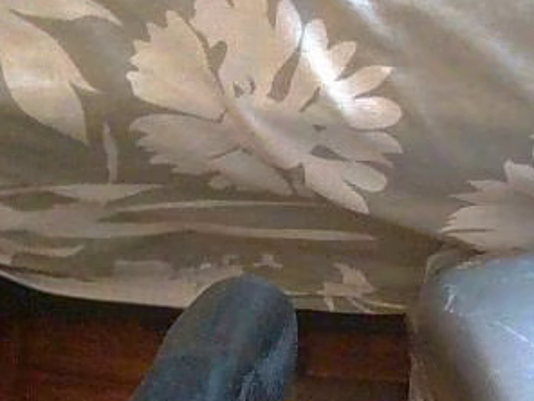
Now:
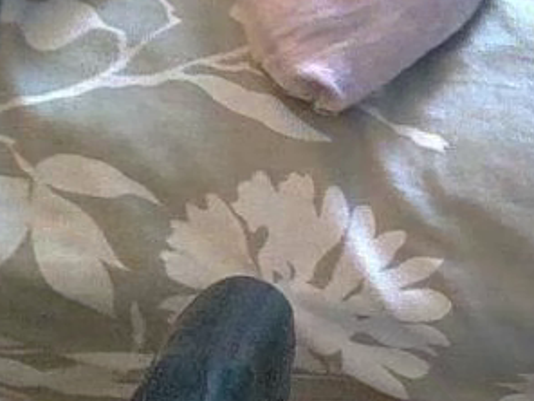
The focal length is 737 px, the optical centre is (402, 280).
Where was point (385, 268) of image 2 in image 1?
[338, 78]
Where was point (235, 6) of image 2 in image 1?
out of view
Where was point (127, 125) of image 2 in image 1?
out of view
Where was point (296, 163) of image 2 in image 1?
out of view
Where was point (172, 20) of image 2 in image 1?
out of view
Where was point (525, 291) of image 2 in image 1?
[470, 96]
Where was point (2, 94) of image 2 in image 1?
out of view
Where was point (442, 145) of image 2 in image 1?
out of view
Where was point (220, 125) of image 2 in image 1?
out of view
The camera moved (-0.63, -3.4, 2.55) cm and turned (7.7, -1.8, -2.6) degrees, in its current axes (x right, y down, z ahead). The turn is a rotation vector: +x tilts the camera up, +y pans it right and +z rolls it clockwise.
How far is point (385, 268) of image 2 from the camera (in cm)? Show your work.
Same point in image 1: (338, 78)
Lens distortion: small
With the camera's turn undone = (338, 78) rotated by (-7.7, 1.8, 2.6) degrees = (369, 180)
Disparity in y = 180 − 268 = -88 px
Pixels from centre = 180 − 280 = -100 px
Depth = (focal length × move down − pixels from centre × move ahead) ÷ disparity = (737 × (-3.4) − (-100) × 2.55) ÷ (-88) = (-2505.8 − (-255)) ÷ (-88) = -2250.8 ÷ (-88) = 25.6 cm
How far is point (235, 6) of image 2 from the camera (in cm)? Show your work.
Same point in image 1: out of view, so can't triangulate
Depth by eye ≈ 24.5 cm
